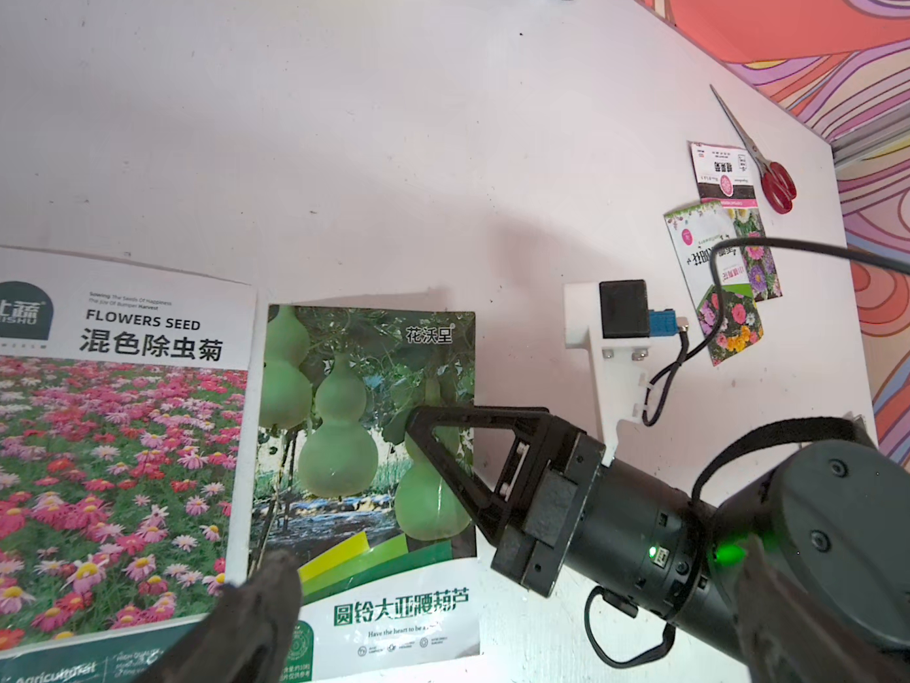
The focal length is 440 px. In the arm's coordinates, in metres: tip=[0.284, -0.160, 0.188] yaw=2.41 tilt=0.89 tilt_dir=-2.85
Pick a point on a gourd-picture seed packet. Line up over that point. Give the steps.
Gourd-picture seed packet: pixel (355, 460)
Where the gripper would land: (335, 503)
Gap right in the image ≈ 0.009 m
Gap up in the image ≈ 0.021 m
Image right, in the arm's axes = (cos(yaw), sin(yaw)) = (cos(2.41), sin(2.41)) = (-0.744, 0.668)
Image up, in the arm's axes = (-sin(yaw), cos(yaw)) = (-0.668, -0.744)
Move = gap right · image right + gap up · image up = 0.009 · (-0.744, 0.668) + 0.021 · (-0.668, -0.744) = (-0.021, -0.010) m
Target = tip + move = (0.284, -0.160) + (-0.021, -0.010) = (0.263, -0.170) m
Length of the move = √((-0.021)² + (-0.010)²) = 0.023 m
Lined up before the move (within 0.02 m)? 0.023 ≥ 0.02, so no
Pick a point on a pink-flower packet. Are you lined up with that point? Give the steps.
Pink-flower packet: pixel (63, 472)
Where the gripper would land: (335, 503)
Gap right in the image ≈ -0.109 m
Gap up in the image ≈ 0.018 m
Image right, in the arm's axes = (cos(yaw), sin(yaw)) = (cos(2.41), sin(2.41)) = (-0.744, 0.668)
Image up, in the arm's axes = (-sin(yaw), cos(yaw)) = (-0.668, -0.744)
Move = gap right · image right + gap up · image up = -0.109 · (-0.744, 0.668) + 0.018 · (-0.668, -0.744) = (0.069, -0.086) m
Target = tip + move = (0.284, -0.160) + (0.069, -0.086) = (0.353, -0.246) m
Length of the move = √(0.069² + (-0.086)²) = 0.110 m
Lined up (within 0.02 m)? 0.110 ≥ 0.02, so no
